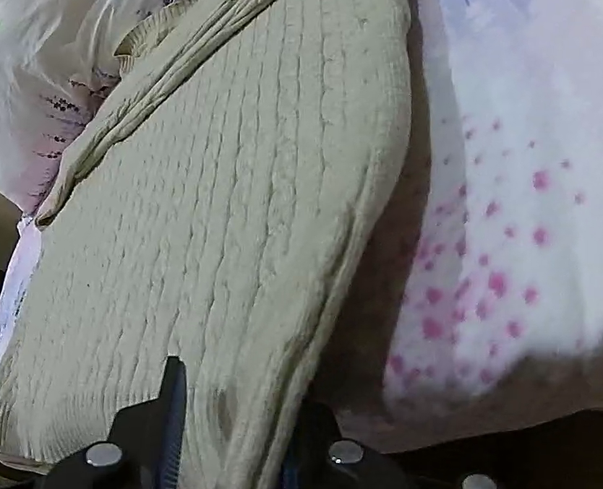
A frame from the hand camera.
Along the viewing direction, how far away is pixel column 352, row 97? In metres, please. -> In this image, the depth of pixel column 352, row 97 is roughly 0.145 m.
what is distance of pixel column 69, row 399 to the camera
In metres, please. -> Along the camera's viewing axis, pixel column 69, row 399 is 0.213 m out.
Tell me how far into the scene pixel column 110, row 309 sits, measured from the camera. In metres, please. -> From the lens, pixel column 110, row 309 is about 0.224 m away.
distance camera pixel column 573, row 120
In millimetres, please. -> Pixel column 573, row 120 appears at a camera distance of 95 mm.
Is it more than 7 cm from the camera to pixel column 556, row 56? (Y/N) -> Y
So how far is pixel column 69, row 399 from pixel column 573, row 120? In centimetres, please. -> Taking depth into account, pixel column 69, row 399 and pixel column 573, row 120 are 25.9 cm apart.
